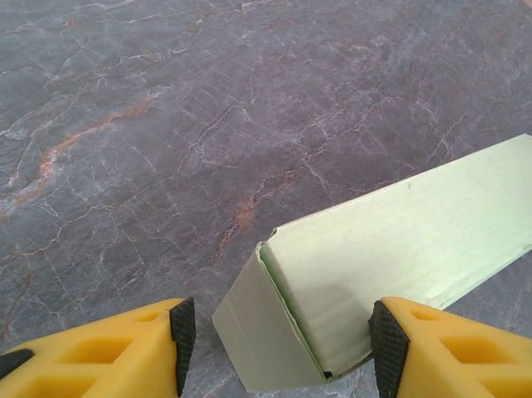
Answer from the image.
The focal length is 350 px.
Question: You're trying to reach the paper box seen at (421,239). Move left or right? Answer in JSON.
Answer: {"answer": "right"}

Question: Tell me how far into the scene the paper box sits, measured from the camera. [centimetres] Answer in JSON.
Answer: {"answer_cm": 11.5}

